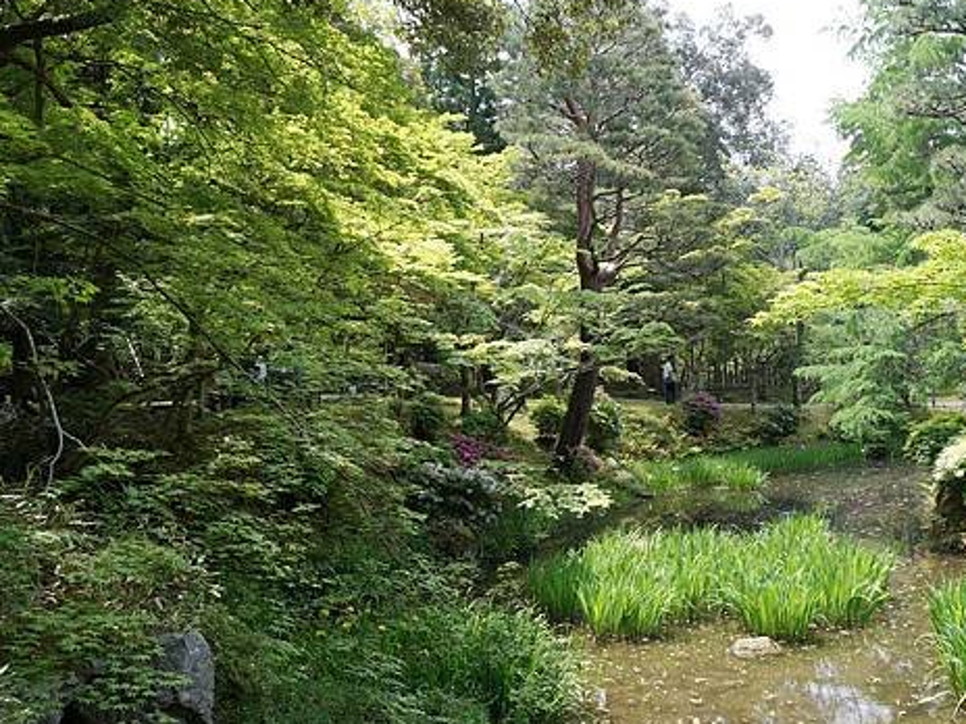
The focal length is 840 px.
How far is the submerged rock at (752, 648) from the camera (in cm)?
632.4
